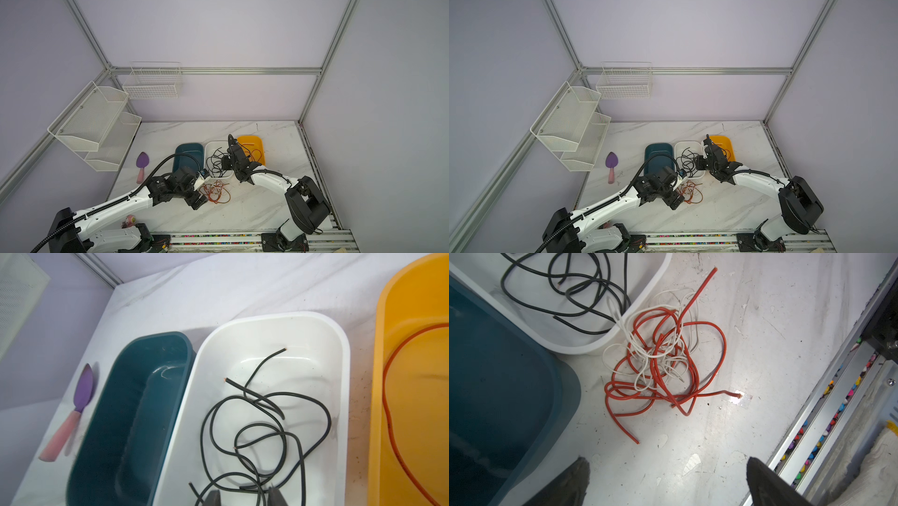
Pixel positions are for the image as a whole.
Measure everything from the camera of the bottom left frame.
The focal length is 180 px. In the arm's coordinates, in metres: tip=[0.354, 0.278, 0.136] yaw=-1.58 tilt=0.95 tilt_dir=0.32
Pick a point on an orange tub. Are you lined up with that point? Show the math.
Orange tub: at (428, 286)
Going straight down, the gripper lands at: (284, 488)
Gap right in the picture ≈ 0.155 m
Gap up in the picture ≈ 0.157 m
Picture right, in the arm's axes = (cos(yaw), sin(yaw)) = (cos(-1.58), sin(-1.58)) = (-0.009, -1.000)
Picture up, in the arm's axes = (-sin(yaw), cos(yaw)) = (1.000, -0.009)
Move = gap right × picture right + gap up × picture up = 0.155 × (-0.009, -1.000) + 0.157 × (1.000, -0.009) = (0.156, -0.156) m
Goal = tip + move = (0.354, 0.278) + (0.156, -0.156) = (0.510, 0.122) m
Length of the move = √(0.156² + (-0.156)²) = 0.221 m
Lined up (within 0.02 m)? 0.221 ≥ 0.02, so no
